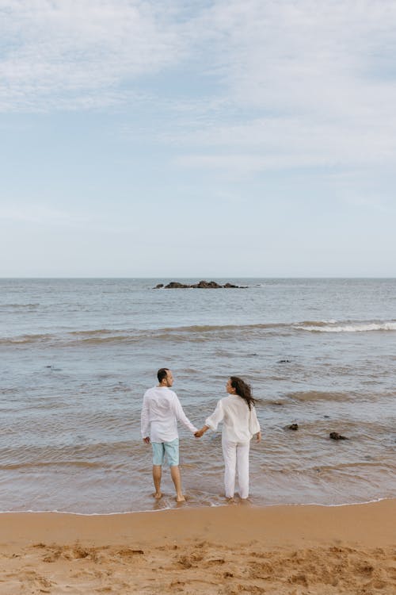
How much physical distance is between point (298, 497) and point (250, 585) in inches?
99.3

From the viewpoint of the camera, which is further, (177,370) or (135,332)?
(135,332)

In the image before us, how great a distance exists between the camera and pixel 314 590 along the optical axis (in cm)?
384

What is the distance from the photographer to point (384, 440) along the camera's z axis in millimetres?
8414

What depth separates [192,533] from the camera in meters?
5.26

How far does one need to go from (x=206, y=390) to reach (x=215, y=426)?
19.5 ft

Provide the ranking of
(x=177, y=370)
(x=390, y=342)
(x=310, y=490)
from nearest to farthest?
(x=310, y=490), (x=177, y=370), (x=390, y=342)

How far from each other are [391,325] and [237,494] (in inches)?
931

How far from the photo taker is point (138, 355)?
58.3 feet

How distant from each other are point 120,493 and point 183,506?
3.09ft

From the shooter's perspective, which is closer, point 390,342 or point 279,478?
point 279,478

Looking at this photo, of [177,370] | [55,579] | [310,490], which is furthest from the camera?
[177,370]

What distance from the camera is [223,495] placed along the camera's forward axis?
6.30m

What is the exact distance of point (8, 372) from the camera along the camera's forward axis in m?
14.3

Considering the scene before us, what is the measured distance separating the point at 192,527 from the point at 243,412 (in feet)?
4.96

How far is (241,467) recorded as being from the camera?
6215mm

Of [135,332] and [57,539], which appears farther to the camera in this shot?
[135,332]

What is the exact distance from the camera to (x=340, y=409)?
1036 cm

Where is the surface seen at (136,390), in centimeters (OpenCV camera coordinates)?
(-156, 236, 1196)

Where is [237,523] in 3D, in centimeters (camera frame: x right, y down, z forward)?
(47, 264, 550)

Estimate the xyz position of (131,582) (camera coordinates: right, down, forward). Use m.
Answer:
(-0.55, 2.38, 3.93)

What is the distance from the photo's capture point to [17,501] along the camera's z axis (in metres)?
6.09

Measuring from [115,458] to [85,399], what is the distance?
3737mm
